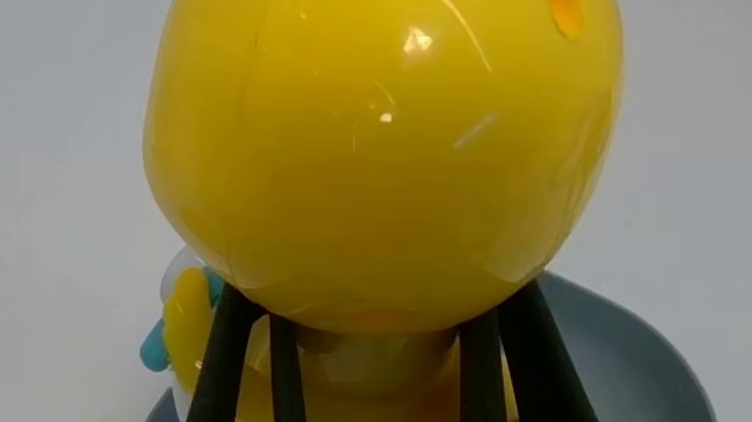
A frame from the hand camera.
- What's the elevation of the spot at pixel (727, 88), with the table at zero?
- 0.0 cm
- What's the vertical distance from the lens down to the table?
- 22.2 cm
